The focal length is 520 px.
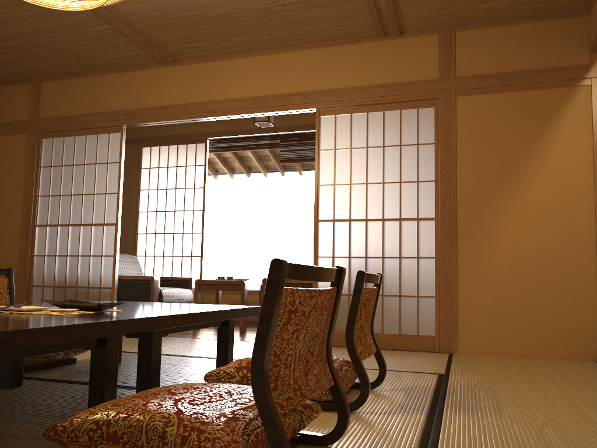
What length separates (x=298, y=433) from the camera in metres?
1.59

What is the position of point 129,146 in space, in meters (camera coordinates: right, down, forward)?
(-2.25, -1.17, 6.86)

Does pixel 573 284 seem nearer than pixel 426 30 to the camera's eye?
Yes

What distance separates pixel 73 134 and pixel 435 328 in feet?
12.6

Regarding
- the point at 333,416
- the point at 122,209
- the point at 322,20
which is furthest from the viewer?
the point at 122,209

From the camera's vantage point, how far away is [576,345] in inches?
140

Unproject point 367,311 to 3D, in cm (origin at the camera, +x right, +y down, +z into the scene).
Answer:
(29, 32, 216)

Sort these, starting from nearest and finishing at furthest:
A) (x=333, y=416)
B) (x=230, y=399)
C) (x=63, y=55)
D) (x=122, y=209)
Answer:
(x=230, y=399), (x=333, y=416), (x=63, y=55), (x=122, y=209)

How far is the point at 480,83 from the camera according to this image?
390cm

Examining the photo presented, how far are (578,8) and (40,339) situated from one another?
13.3 ft

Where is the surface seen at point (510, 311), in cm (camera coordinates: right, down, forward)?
(152, 55, 370)

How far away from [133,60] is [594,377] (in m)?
4.41

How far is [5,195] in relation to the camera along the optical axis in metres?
5.24

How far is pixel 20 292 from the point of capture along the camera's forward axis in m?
5.04

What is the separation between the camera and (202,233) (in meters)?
6.40

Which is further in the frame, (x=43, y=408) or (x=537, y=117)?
(x=537, y=117)

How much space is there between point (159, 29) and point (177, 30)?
0.47 feet

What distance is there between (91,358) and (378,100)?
3085 mm

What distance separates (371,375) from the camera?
2.79 metres

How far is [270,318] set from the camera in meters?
1.17

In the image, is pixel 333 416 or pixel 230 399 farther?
pixel 333 416

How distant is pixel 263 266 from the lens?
12641 millimetres

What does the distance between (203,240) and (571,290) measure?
4.16m
